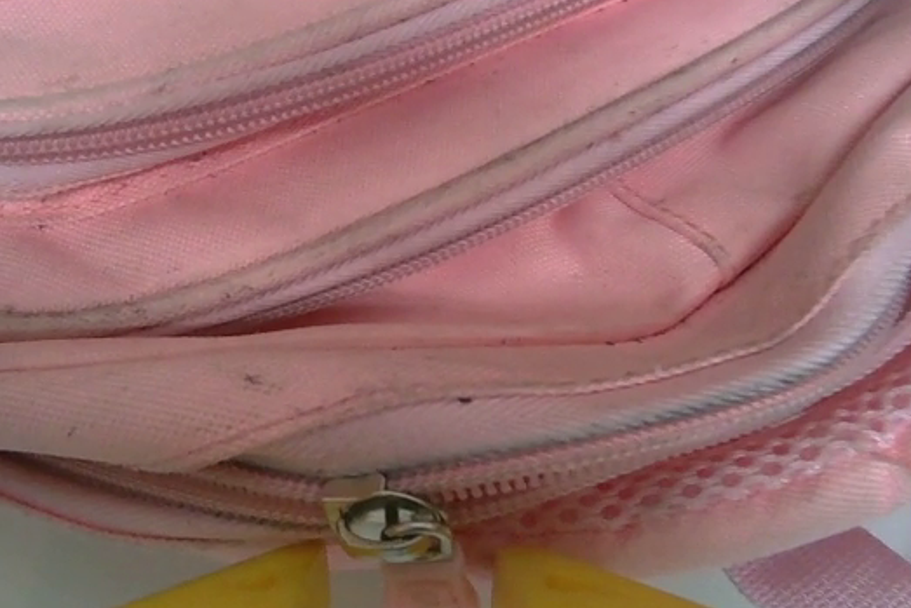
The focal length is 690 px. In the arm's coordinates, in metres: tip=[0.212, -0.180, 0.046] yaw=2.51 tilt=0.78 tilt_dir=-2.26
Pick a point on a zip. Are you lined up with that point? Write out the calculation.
Zip: pixel (633, 459)
Spot straight below the gripper: (411, 577)
Offset right in the picture ≈ 0.027 m
Offset up in the picture ≈ 0.014 m
Picture right, in the arm's axes = (cos(yaw), sin(yaw)) = (cos(2.51), sin(2.51)) = (-0.807, 0.590)
Picture up, in the arm's axes = (-sin(yaw), cos(yaw)) = (-0.590, -0.807)
Move = offset right × picture right + offset up × picture up = 0.027 × (-0.807, 0.590) + 0.014 × (-0.590, -0.807) = (-0.030, 0.005) m
Goal = tip + move = (0.212, -0.180) + (-0.030, 0.005) = (0.182, -0.175) m
Length of the move = √((-0.030)² + 0.005²) = 0.030 m
Lined up (within 0.02 m)? 0.030 ≥ 0.02, so no
